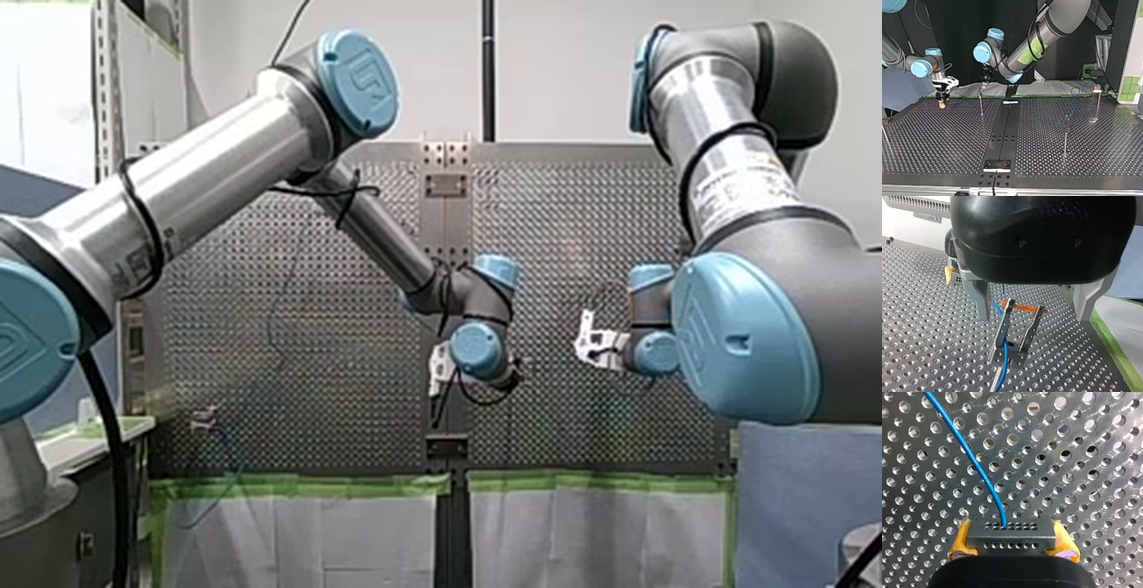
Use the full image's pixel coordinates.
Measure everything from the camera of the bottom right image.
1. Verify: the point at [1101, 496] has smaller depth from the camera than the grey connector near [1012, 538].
No.
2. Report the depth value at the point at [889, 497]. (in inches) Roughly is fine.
Estimated at 9 in.
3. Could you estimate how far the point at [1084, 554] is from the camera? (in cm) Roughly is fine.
The point at [1084, 554] sits about 24 cm away.
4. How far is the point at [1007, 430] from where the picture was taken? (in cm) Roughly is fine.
I'd say 20 cm.
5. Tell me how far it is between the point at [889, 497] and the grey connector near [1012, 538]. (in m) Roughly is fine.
Approximately 0.17 m.
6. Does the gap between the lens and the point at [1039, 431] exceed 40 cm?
No.
